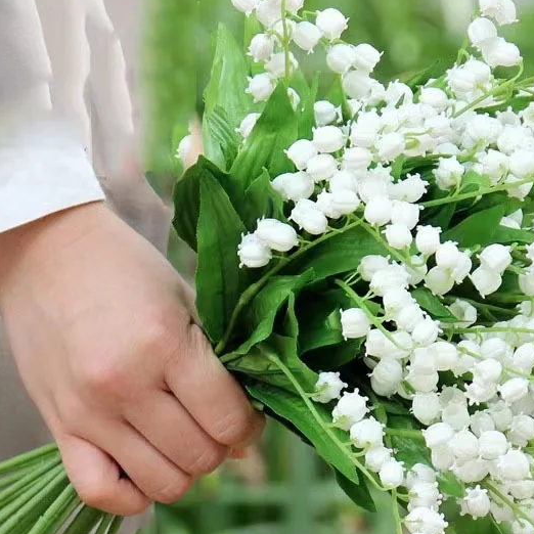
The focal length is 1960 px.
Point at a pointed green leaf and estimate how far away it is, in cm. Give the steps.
Pixel: (218, 258)
Edges: (214, 176), (218, 340)
Apparent size = √((218 - 214)² + (340 - 176)²) = 164 px
True size ≈ 5.6 cm
Distance from the camera = focal length × true size / apparent size = 1960 × 5.6 / 164 = 66.9 cm
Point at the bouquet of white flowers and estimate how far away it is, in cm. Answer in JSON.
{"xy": [387, 318], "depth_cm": 64.3}
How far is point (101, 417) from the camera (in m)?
0.684
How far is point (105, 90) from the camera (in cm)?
79.7
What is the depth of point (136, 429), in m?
0.689
